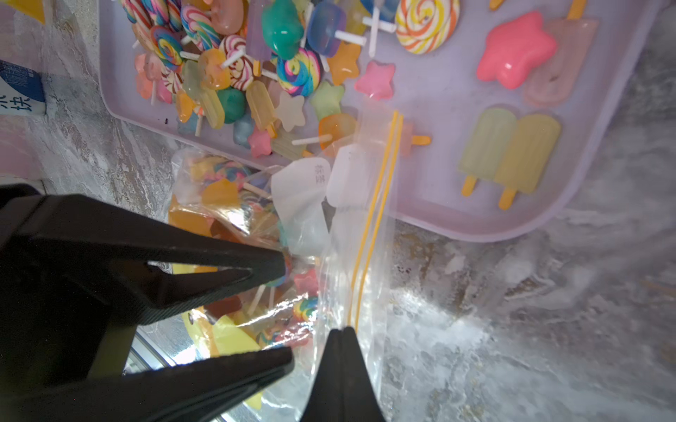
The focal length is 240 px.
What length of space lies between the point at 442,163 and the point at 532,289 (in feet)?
0.215

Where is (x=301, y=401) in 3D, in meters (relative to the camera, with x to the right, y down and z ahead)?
(-0.027, 0.136, 0.178)

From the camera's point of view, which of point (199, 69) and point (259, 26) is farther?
point (199, 69)

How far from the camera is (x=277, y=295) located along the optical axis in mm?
137

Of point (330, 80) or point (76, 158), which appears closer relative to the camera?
point (330, 80)

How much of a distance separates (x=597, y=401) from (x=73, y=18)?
0.552 metres

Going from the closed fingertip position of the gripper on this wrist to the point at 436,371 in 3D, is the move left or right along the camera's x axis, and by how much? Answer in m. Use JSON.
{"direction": "right", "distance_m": 0.053}

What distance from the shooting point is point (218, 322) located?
145mm

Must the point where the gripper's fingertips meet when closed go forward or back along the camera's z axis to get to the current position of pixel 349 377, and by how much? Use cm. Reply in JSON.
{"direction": "back", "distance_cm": 2.6}

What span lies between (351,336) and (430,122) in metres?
0.095

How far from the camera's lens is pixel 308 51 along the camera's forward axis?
0.422 feet

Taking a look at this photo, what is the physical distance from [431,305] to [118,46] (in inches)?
13.79

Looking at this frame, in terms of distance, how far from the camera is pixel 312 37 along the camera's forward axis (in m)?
0.121

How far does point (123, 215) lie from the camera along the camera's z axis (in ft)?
0.282

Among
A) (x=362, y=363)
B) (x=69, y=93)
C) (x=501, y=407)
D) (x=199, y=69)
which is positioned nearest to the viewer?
(x=362, y=363)

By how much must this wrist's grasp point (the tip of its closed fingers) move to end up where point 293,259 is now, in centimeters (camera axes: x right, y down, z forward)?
(-2.4, -2.5, 3.1)

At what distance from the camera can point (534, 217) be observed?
0.091m

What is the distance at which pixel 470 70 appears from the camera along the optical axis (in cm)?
10.4

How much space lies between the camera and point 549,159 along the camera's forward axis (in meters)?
0.092

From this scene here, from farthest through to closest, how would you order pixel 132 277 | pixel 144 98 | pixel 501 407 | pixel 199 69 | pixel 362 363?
pixel 144 98, pixel 199 69, pixel 501 407, pixel 132 277, pixel 362 363

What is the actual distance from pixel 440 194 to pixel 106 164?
1.243 ft

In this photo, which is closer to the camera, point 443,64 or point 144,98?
point 443,64

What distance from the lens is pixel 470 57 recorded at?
0.103 metres

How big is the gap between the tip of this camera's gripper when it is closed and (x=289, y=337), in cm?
5.9

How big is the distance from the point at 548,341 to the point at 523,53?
0.366 feet

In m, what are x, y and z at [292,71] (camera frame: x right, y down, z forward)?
(-0.026, -0.072, 0.135)

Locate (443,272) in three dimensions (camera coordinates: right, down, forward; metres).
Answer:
(0.054, 0.031, 0.122)
